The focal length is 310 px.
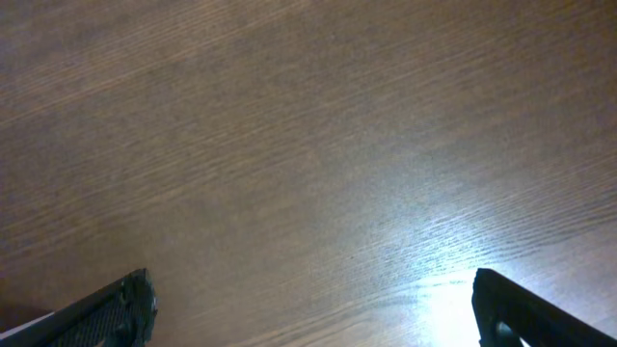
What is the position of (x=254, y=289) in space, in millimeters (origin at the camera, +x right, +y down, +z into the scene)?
(-46, 104, 277)

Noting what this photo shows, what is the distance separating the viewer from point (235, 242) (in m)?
0.269

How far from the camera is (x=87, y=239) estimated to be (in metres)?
0.258

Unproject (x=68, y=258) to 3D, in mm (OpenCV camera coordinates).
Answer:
(-199, 73, 260)

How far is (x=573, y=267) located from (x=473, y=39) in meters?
0.240

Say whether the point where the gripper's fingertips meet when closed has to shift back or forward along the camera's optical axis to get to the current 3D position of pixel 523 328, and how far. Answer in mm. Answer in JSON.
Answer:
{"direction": "back", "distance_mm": 27}

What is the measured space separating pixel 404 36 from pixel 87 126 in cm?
26.3

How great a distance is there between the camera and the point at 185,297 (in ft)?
0.897

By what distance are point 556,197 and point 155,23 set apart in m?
0.377

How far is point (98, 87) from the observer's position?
0.240 m

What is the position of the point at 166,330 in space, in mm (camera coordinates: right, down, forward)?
(-124, 141, 277)

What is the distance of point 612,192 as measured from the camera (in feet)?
0.956

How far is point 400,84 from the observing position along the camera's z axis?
25.9cm

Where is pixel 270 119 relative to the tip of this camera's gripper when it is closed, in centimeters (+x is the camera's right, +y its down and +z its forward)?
(-2.8, -7.8, 16.0)

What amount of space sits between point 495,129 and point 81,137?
344 mm

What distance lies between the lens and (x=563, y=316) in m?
0.063

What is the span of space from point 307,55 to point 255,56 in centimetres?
4.0

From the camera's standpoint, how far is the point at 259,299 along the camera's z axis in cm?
27.9

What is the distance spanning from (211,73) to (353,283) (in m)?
0.218

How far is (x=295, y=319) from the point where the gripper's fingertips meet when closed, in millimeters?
215

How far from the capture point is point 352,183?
269 millimetres

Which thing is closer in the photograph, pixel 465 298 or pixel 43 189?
pixel 43 189

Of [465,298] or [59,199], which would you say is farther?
[465,298]

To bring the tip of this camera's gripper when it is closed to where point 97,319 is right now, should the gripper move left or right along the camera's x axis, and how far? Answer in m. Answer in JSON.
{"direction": "left", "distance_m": 0.050}

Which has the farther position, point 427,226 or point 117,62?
point 427,226
